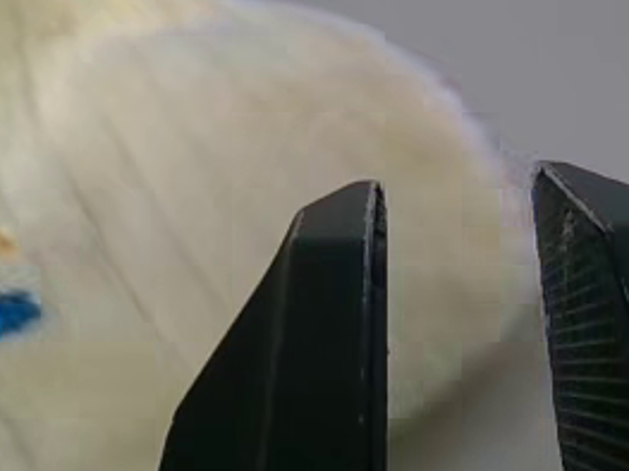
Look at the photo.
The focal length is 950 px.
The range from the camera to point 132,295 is 0.141m.
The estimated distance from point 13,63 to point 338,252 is 0.110m.
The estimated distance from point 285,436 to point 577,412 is 0.028m.
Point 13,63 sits 0.167m from the camera.
